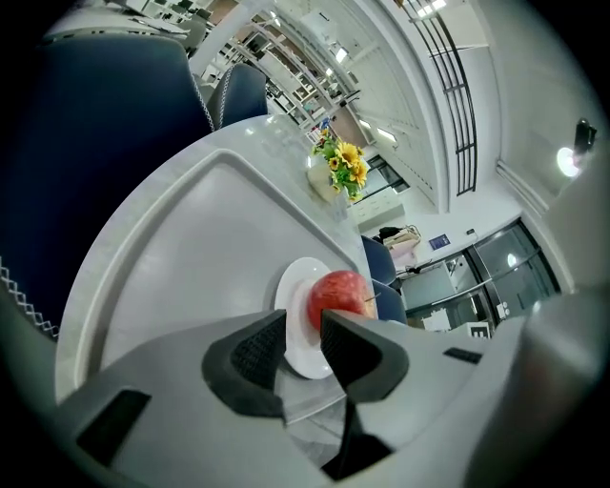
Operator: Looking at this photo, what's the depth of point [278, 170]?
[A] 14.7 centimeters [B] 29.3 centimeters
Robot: B
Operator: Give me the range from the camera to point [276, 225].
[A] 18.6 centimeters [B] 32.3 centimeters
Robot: A
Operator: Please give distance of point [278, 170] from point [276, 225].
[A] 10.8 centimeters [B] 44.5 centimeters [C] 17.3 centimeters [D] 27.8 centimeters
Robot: C
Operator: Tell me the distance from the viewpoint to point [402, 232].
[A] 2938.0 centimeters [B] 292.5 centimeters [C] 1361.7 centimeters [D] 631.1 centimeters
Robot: B
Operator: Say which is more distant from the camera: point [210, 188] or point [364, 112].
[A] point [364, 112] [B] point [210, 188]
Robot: A
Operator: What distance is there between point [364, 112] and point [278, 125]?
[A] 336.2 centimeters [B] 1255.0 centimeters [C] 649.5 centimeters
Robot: C
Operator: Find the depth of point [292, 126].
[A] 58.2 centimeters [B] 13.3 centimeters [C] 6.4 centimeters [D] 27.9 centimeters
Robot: A
